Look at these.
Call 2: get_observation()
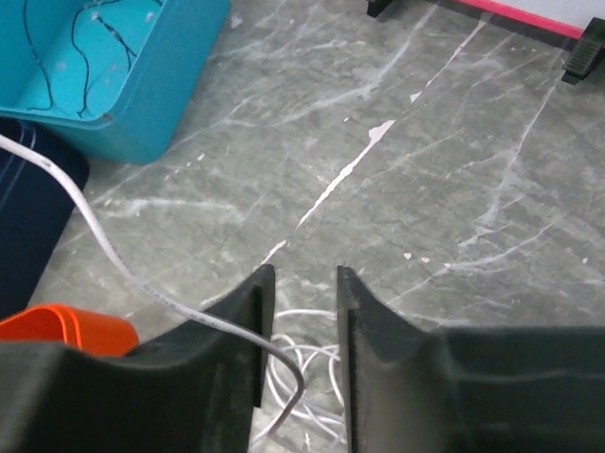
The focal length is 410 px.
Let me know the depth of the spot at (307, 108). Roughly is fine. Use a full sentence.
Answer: In camera coordinates, the spot at (307, 108) has a depth of 12 inches.
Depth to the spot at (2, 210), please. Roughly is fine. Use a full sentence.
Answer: Seen from the camera, the spot at (2, 210) lies at a depth of 11 inches.
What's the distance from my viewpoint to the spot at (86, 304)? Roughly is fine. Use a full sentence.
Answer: Looking through the camera, the spot at (86, 304) is about 12 inches away.
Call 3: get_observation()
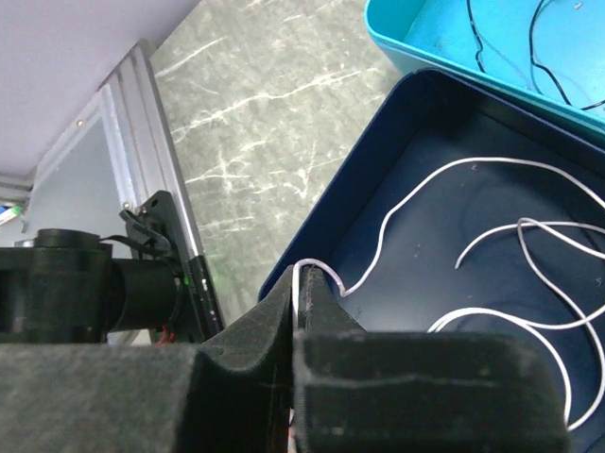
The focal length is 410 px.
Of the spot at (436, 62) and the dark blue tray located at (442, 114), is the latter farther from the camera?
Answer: yep
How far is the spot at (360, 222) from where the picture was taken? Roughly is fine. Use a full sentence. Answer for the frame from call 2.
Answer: The image puts the spot at (360, 222) at a depth of 10 inches.
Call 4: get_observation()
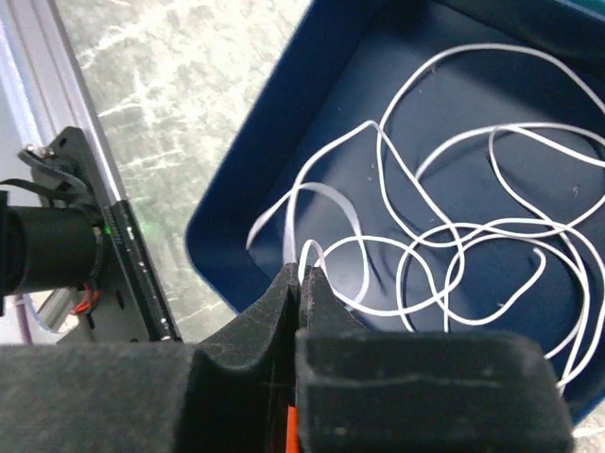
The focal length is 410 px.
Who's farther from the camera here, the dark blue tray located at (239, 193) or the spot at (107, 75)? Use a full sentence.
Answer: Between the spot at (107, 75) and the dark blue tray located at (239, 193), the one that lies farther from the camera is the spot at (107, 75).
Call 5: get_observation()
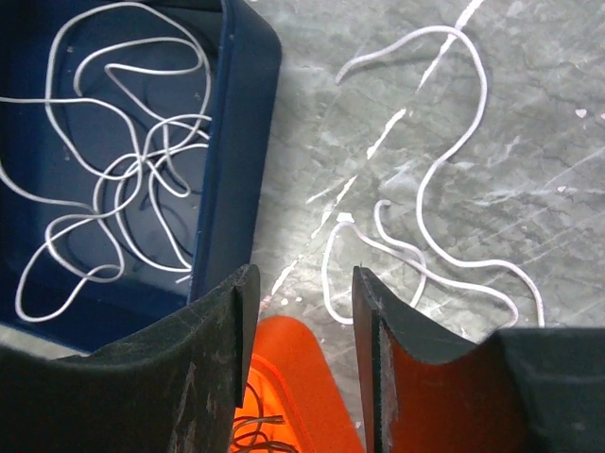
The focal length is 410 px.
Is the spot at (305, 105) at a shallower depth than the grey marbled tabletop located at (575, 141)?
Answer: nope
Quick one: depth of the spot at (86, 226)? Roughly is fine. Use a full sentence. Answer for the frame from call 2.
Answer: The spot at (86, 226) is at a depth of 13 inches.
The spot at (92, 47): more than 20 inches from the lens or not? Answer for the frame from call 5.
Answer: nope
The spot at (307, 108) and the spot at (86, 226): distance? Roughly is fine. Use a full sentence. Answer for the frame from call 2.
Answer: A string stretched from the spot at (307, 108) to the spot at (86, 226) would measure 8 inches.
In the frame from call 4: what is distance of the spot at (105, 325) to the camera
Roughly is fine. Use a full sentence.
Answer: The image puts the spot at (105, 325) at a depth of 13 inches.
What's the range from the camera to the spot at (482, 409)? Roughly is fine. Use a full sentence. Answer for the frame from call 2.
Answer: The spot at (482, 409) is at a depth of 1 inch.
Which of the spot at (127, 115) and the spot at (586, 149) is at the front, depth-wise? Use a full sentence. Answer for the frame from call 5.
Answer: Of the spot at (127, 115) and the spot at (586, 149), the camera is closer to the spot at (586, 149).
